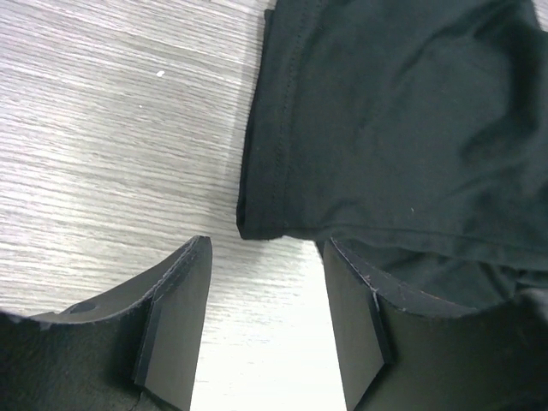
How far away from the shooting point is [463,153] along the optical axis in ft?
0.669

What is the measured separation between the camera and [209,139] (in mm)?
173

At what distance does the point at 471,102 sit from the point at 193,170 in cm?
16.9

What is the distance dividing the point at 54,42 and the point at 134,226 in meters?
0.092

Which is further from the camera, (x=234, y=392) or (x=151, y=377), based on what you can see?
(x=234, y=392)

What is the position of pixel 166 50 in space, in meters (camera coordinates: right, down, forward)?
(-0.053, -0.077, 0.163)

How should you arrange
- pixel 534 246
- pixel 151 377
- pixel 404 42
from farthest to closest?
pixel 534 246 → pixel 404 42 → pixel 151 377

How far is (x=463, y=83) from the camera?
0.199 m

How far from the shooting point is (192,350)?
0.116m

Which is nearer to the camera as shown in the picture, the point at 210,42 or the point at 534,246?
the point at 210,42

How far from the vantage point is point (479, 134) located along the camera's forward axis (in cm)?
20.5

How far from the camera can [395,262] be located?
0.656 feet

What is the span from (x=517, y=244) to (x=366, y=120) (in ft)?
0.415

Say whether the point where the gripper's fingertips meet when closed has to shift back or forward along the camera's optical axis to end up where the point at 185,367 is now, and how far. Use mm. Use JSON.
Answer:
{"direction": "back", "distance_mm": 43}

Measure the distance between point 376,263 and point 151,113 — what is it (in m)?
0.148

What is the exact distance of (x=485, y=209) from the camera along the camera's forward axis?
208mm

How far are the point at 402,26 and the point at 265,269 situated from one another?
0.156 m

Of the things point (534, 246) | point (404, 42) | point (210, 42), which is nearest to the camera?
point (210, 42)

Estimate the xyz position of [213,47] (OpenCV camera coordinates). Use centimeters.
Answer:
(-3.1, -8.0, 16.7)

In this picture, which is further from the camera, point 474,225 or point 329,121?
point 474,225

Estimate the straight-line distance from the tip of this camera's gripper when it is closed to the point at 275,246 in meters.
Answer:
0.039

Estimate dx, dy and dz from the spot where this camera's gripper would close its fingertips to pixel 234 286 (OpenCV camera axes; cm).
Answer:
(-1.9, 2.6, 3.7)

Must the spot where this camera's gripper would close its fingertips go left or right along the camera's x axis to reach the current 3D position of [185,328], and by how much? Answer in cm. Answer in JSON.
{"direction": "left", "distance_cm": 2.5}

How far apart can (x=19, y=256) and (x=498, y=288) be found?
0.907 ft

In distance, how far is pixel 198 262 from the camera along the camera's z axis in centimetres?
12.3

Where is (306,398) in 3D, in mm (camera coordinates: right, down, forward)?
(20, 118, 205)

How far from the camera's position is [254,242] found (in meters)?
0.185
